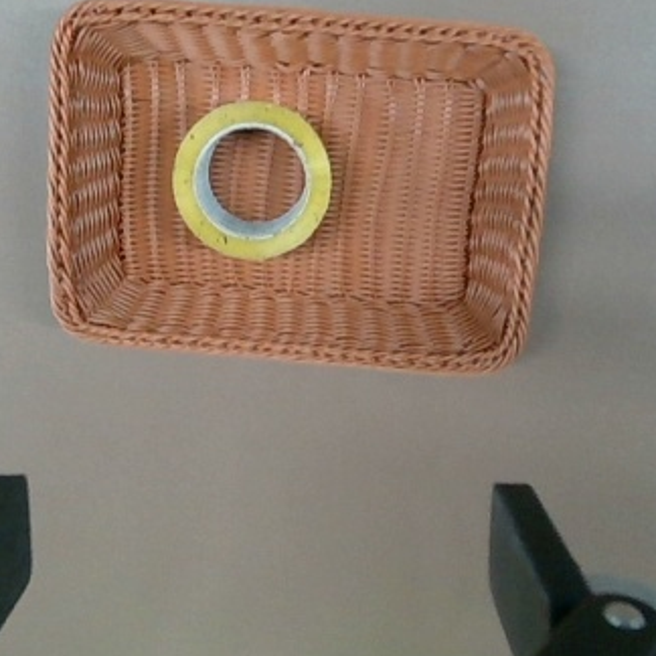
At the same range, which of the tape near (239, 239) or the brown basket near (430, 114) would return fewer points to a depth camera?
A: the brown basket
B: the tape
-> B
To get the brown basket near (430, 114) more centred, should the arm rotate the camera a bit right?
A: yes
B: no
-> A
